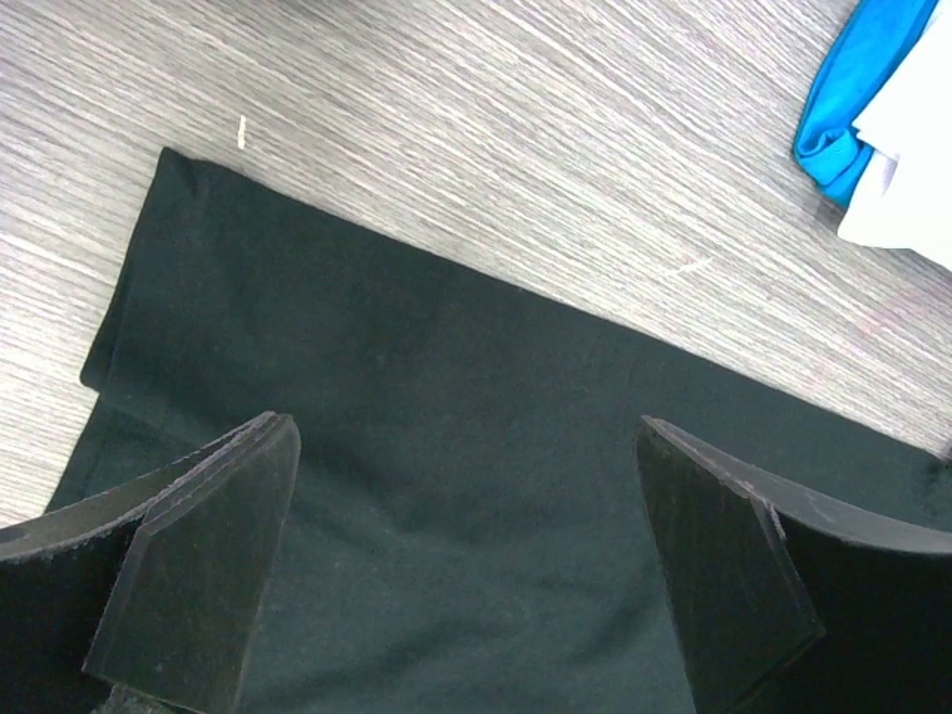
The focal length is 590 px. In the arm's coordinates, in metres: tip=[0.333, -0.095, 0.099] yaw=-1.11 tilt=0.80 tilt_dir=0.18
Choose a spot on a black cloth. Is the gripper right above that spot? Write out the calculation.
Black cloth: at (467, 565)
Spot straight below the gripper: (406, 384)
Error right in the picture ≈ 0.025 m
Error up in the picture ≈ -0.078 m
Picture right, in the arm's axes = (cos(yaw), sin(yaw)) = (cos(-1.11), sin(-1.11)) = (0.445, -0.896)
Picture up, in the arm's axes = (-sin(yaw), cos(yaw)) = (0.896, 0.445)
Move = error right × picture right + error up × picture up = 0.025 × (0.445, -0.896) + (-0.078) × (0.896, 0.445) = (-0.059, -0.057) m
New position = tip + move = (0.333, -0.095) + (-0.059, -0.057) = (0.274, -0.152) m
Distance to move = √((-0.059)² + (-0.057)²) = 0.082 m
Lined up (within 0.02 m)? 0.082 ≥ 0.02, so no
